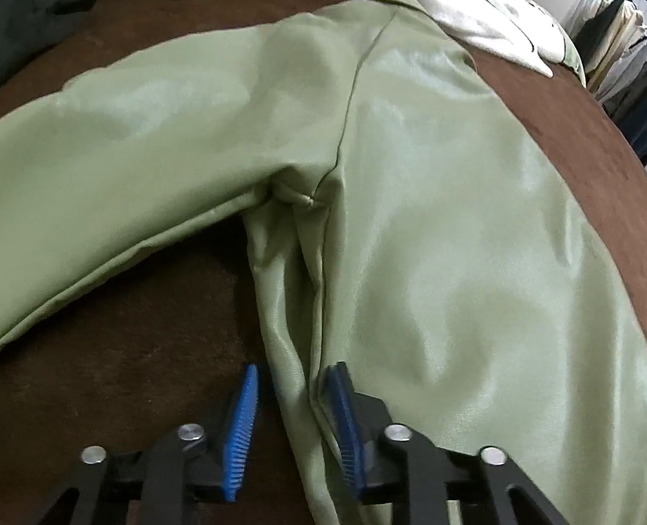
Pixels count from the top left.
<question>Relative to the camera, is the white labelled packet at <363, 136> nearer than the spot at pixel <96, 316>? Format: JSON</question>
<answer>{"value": null}</answer>
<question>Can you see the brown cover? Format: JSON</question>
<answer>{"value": true}</answer>
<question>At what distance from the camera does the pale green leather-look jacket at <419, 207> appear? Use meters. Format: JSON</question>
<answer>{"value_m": 0.163}</answer>
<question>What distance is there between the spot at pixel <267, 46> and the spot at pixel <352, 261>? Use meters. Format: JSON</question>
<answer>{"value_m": 0.219}</answer>
